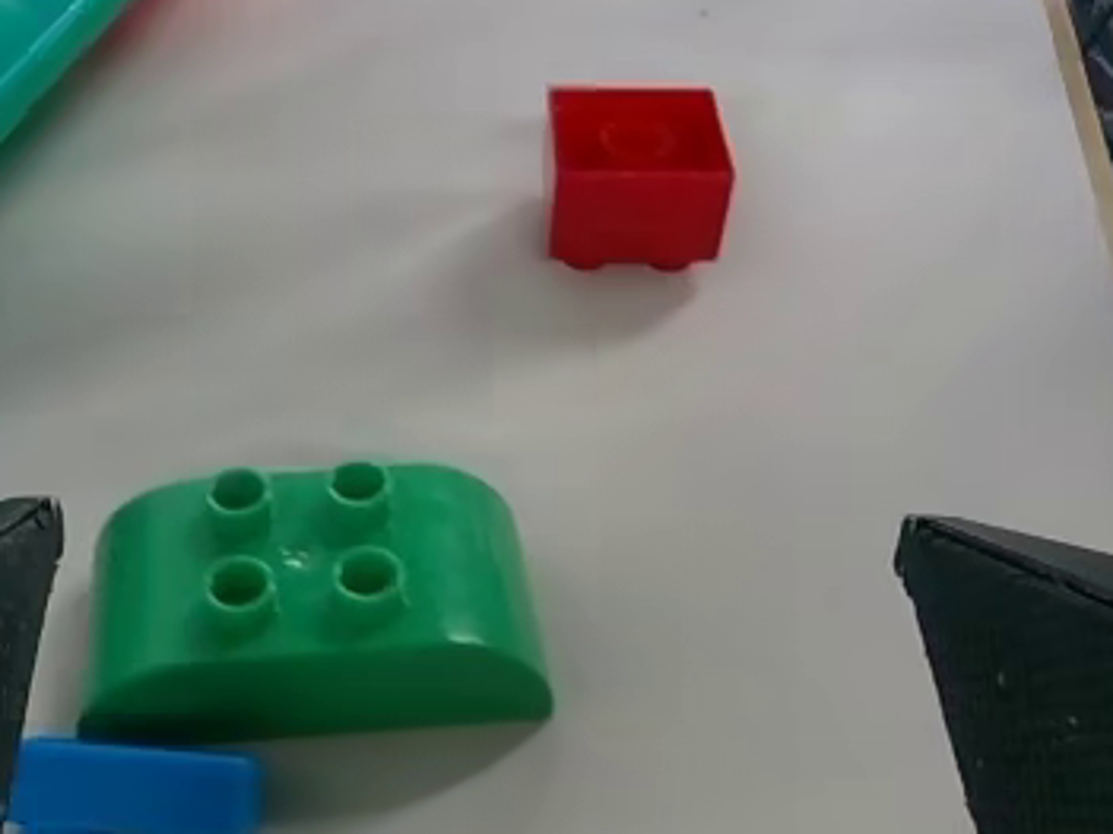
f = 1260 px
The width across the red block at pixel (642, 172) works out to 0.031 meters.
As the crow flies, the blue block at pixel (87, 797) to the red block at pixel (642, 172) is 0.143 meters.
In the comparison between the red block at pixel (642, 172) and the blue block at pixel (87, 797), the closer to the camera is the blue block.
